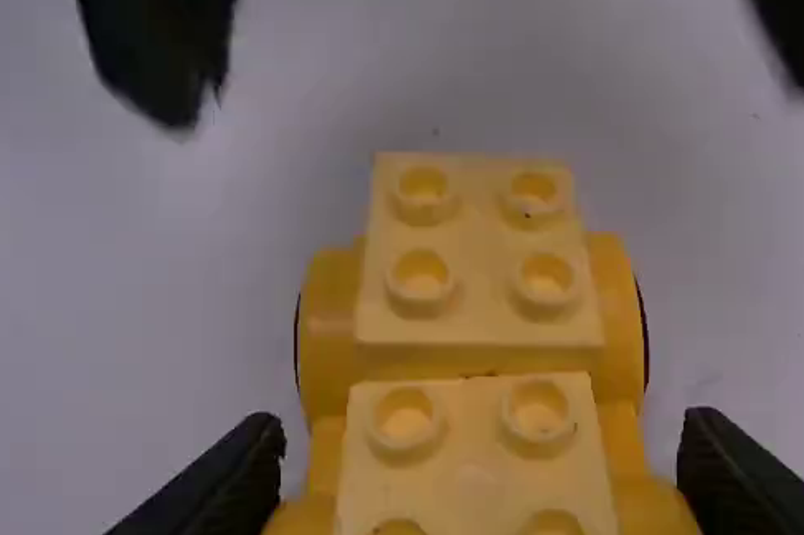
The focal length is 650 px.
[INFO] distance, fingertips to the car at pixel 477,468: 19 mm.
